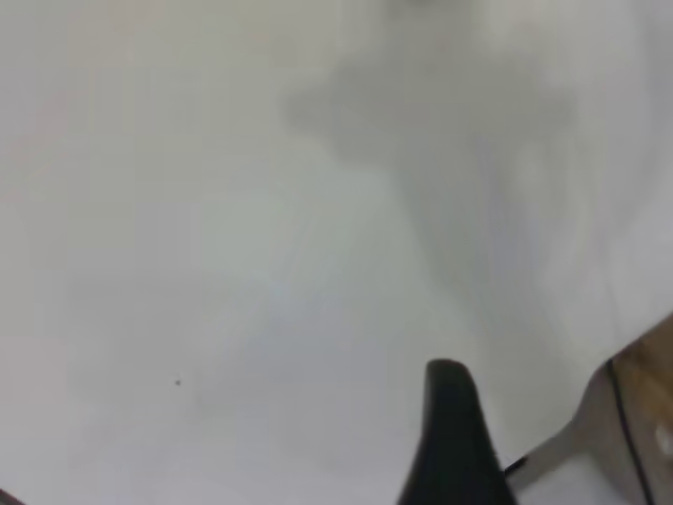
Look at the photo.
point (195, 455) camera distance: 54 cm
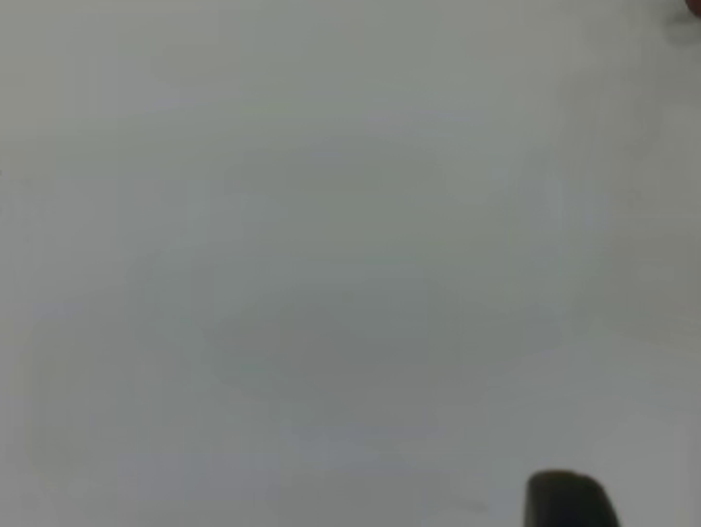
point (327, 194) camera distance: 54 cm
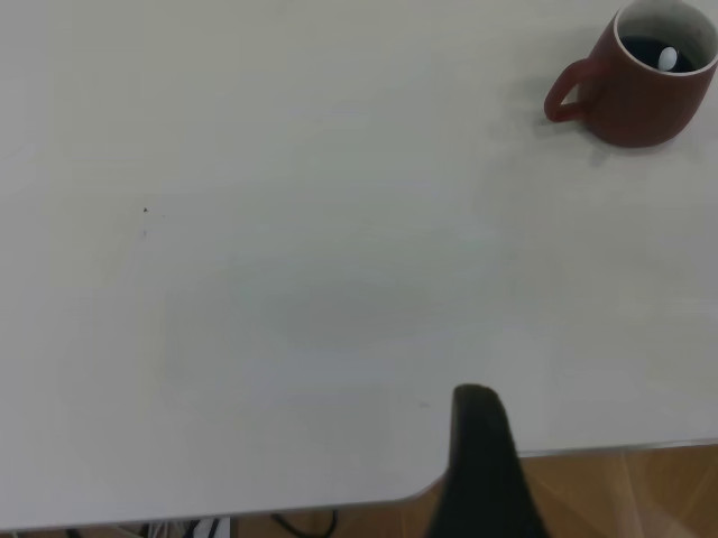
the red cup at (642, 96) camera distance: 53 cm
